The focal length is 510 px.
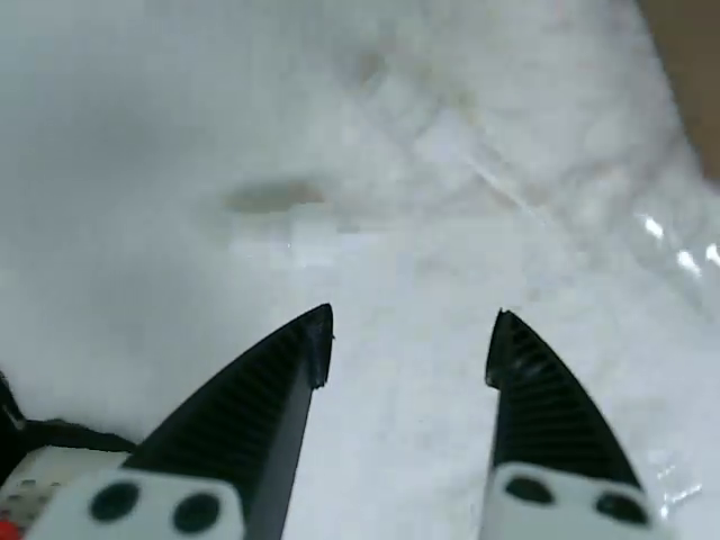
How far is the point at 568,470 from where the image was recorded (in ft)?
0.27

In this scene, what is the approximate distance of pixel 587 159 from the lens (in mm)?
221

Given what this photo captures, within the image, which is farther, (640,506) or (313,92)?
(313,92)

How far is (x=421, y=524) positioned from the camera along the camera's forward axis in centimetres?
25.7

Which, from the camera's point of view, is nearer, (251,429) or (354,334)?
(251,429)

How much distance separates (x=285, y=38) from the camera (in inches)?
7.57

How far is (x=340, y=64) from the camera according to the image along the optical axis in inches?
7.76

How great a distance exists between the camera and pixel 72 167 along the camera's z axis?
0.19 meters

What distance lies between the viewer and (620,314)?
0.24 metres

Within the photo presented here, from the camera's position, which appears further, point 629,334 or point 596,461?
point 629,334

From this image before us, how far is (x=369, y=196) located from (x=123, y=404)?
0.452ft

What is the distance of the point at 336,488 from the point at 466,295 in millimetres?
111

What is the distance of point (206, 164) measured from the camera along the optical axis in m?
0.20

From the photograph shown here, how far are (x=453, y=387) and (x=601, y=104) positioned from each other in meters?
0.14

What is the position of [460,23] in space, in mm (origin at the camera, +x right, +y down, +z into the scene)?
(36, -97, 201)

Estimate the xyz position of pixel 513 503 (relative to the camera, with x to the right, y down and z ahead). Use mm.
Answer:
(21, 34, 74)

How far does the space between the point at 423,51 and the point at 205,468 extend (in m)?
0.17

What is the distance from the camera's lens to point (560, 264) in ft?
0.76

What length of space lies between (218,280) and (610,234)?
0.573 ft

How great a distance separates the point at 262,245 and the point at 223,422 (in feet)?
0.41

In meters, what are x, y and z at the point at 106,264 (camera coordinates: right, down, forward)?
(-0.105, -0.002, 0.203)
